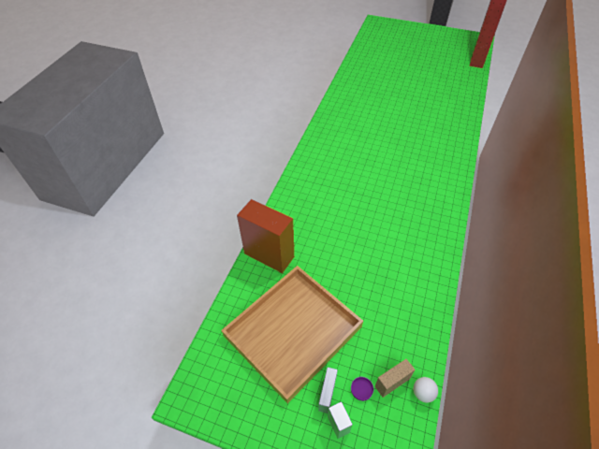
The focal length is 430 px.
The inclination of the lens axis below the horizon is 52°.
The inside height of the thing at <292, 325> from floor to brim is 26 mm.
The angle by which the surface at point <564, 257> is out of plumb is 0°.
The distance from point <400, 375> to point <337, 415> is 162 mm.
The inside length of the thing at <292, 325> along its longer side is 241 mm.
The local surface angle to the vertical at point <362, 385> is 89°.
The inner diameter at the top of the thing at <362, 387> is 48 mm.
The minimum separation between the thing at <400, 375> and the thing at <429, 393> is 14 mm.
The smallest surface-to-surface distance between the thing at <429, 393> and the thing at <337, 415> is 161 mm.
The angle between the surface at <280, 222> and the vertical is 90°.
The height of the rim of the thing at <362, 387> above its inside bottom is 10 mm.
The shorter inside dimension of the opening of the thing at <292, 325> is 210 mm.
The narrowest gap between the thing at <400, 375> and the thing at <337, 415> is 97 mm.
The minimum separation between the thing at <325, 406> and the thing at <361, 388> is 36 mm.
